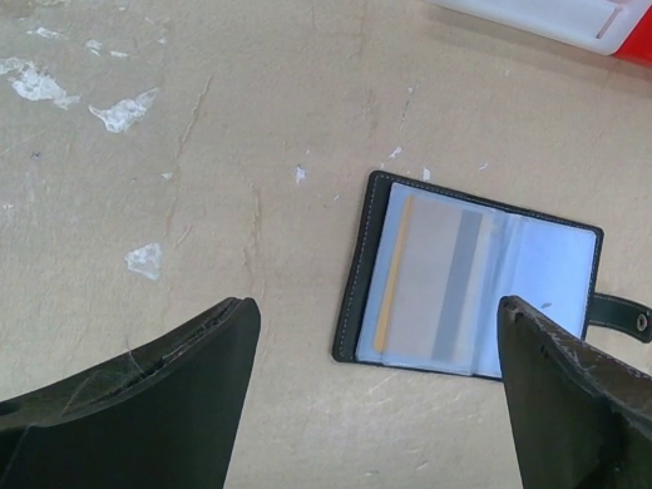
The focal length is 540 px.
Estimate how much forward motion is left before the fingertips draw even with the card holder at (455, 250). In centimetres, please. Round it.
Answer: 11
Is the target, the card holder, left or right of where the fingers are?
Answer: right
